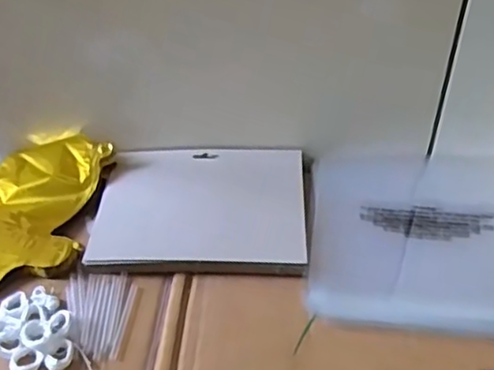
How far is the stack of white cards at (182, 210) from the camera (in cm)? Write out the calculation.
Edge pixels: (90, 225), (306, 229)
Actual size ≈ 20.4 cm
Size in pixels = sqrt((306 - 90)^2 + (229 - 225)^2) = 216 px
Focal length ≈ 630 px
Distance = focal length * actual size / size in pixels = 630 * 20.4 / 216 = 59.5 cm
